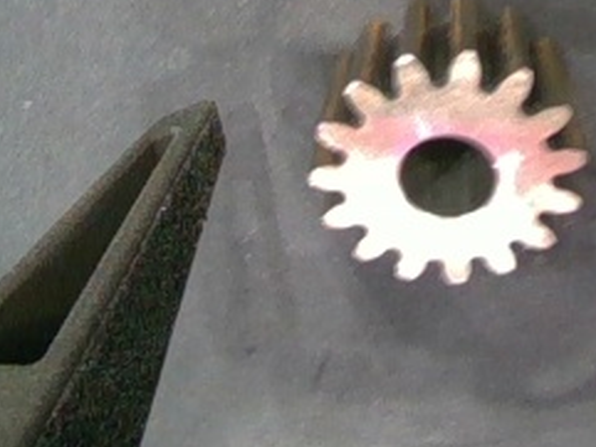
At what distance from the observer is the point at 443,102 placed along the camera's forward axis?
11.4cm

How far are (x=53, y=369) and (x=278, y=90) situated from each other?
0.074 m

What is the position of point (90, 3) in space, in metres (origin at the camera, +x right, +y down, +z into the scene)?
(-0.034, -0.037, 0.139)

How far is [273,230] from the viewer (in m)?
0.163

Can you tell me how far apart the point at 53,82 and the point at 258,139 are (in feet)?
0.119

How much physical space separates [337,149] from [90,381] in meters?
0.053

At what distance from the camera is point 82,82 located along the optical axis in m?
0.149

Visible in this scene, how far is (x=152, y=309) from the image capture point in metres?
0.104

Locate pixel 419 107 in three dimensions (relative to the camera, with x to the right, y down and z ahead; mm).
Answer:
(18, -17, 115)

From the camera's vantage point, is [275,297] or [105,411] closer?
[105,411]

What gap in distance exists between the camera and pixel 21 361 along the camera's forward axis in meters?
0.091

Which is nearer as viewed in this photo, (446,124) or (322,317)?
(446,124)

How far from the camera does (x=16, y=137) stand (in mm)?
158

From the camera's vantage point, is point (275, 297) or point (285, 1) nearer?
point (285, 1)

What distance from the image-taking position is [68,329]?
0.088 meters

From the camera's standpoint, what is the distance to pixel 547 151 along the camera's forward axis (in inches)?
4.60

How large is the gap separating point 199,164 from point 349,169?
0.022m

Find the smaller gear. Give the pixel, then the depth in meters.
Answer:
(448, 174), 0.129 meters
